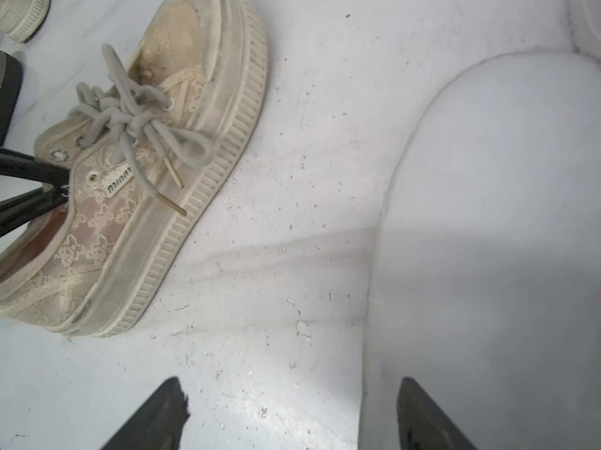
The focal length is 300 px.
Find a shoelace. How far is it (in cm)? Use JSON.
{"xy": [117, 114], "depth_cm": 18.1}
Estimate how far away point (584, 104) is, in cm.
12.5
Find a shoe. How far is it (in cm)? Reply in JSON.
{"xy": [75, 279], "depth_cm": 18.2}
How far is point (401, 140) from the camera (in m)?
0.16
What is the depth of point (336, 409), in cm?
14.8
